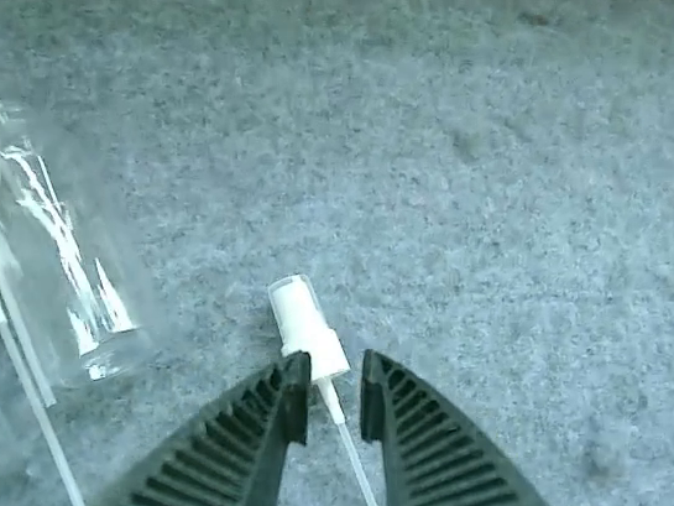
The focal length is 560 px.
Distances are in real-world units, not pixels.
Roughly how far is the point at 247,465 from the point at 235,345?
0.127 meters

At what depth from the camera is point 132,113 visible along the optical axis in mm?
252

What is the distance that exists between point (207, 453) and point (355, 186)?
0.177 m

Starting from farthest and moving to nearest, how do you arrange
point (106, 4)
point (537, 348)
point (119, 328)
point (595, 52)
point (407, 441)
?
point (595, 52) > point (106, 4) > point (537, 348) > point (119, 328) > point (407, 441)

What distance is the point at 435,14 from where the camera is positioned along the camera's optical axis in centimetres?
31.2

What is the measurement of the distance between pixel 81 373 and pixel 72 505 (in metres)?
0.044

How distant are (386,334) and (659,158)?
0.614 ft

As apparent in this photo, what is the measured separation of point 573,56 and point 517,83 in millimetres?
46

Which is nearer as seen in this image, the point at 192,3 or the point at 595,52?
the point at 192,3

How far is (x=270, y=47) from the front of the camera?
0.924 feet

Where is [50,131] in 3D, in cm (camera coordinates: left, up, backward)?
(12.2, 5.1, -24.2)

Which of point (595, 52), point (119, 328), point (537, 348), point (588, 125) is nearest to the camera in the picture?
point (119, 328)

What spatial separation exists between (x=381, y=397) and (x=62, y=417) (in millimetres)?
136

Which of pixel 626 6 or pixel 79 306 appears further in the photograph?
pixel 626 6

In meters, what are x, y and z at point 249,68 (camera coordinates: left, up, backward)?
(0.043, 0.089, -0.274)

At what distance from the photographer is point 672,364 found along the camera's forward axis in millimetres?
247

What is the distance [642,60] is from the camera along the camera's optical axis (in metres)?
0.327

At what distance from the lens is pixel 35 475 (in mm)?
190

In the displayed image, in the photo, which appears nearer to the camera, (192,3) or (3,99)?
(3,99)

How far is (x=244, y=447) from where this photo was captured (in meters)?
0.097

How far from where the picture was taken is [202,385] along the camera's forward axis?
0.210 m

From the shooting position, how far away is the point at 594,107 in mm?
304

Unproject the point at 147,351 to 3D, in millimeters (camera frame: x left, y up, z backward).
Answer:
(71, -37, -212)
